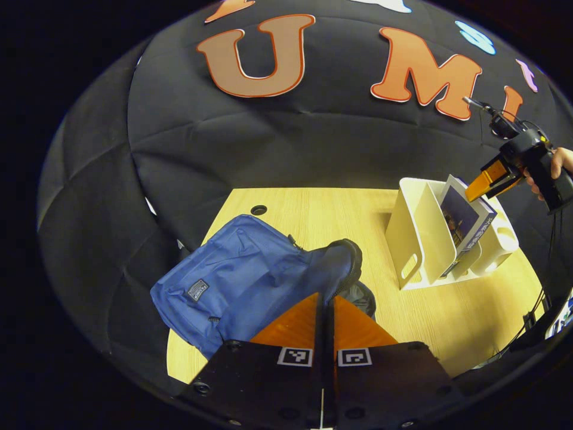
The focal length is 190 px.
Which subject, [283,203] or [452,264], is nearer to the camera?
[452,264]

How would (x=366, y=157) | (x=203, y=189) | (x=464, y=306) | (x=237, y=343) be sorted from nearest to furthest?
(x=237, y=343)
(x=464, y=306)
(x=366, y=157)
(x=203, y=189)

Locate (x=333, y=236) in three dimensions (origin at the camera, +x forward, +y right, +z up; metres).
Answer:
(0.517, 0.130, -0.068)

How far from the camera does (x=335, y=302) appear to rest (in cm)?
12.2

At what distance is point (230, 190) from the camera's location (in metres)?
0.742

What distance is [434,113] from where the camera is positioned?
36.4cm

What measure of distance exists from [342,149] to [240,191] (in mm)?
433

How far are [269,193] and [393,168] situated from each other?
462mm

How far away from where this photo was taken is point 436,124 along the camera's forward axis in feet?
1.280

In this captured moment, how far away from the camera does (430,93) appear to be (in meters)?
0.312

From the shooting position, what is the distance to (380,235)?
19.52 inches

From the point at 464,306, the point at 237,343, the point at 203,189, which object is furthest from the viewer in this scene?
the point at 203,189

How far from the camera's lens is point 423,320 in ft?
0.895

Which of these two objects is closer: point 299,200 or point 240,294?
point 240,294

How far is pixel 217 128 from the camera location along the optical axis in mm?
519

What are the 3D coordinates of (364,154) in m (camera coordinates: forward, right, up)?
(0.546, 0.242, 0.221)

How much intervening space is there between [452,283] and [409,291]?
5.42 inches

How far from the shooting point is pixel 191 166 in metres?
0.617

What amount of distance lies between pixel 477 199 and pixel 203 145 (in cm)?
75.6

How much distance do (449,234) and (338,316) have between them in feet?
1.151

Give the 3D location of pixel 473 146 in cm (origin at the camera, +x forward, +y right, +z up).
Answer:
(38.5, 64.2, 29.3)

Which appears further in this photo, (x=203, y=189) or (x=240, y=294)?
(x=203, y=189)

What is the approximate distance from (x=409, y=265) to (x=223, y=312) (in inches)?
16.86
